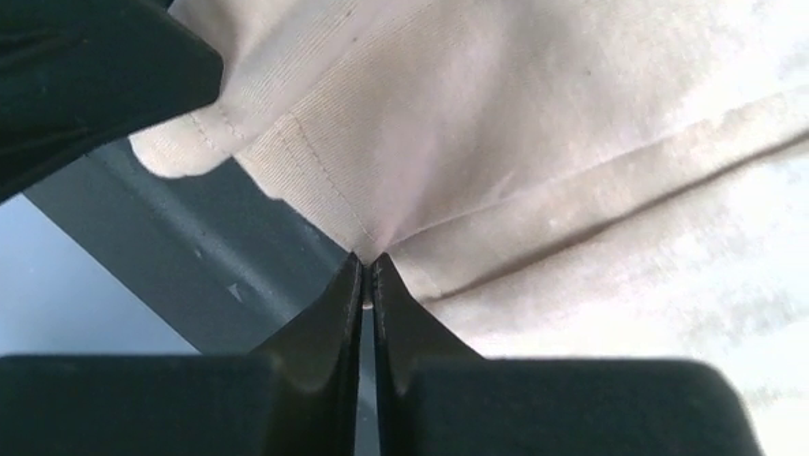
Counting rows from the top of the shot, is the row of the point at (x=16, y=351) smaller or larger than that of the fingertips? larger
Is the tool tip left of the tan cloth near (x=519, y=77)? yes
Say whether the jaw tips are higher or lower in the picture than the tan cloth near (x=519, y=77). lower
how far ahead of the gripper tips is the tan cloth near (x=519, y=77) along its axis ~0.8 centimeters
